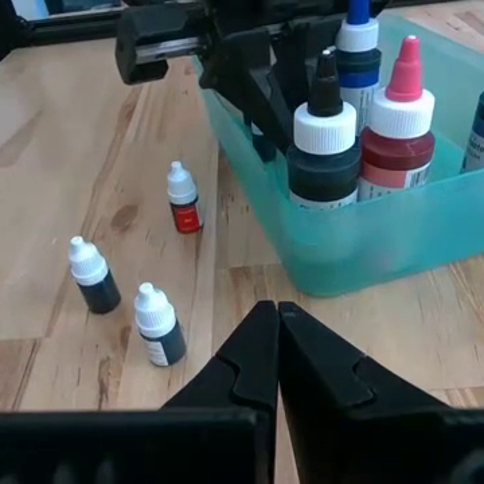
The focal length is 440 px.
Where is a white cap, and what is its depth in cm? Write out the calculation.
Location: (155, 309)
Edge pixels: (155, 288), (155, 336)
Span in pixels = 336 - 288 = 48 px
True span: about 2.2 cm
Depth = focal length * true span / span in pixels = 440 * 2.2 / 48 = 20.2 cm
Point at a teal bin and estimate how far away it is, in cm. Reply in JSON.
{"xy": [348, 248], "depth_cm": 20.7}
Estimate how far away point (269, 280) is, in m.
0.25
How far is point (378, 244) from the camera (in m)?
0.21
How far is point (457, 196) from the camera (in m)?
0.20
